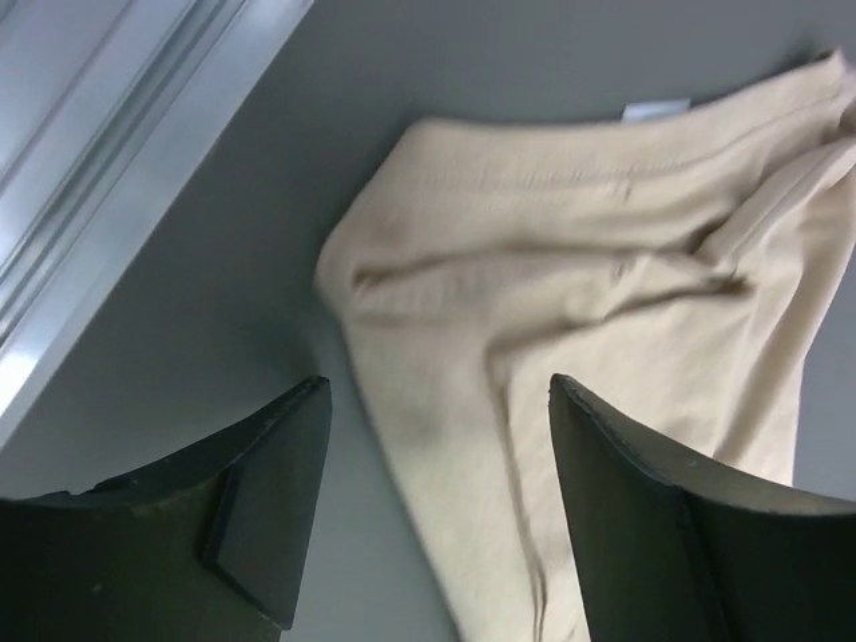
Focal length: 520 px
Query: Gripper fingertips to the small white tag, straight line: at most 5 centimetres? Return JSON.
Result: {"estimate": false}
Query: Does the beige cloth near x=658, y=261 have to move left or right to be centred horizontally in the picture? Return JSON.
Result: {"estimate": "left"}
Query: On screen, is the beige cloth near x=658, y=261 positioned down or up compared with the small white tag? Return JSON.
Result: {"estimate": "down"}
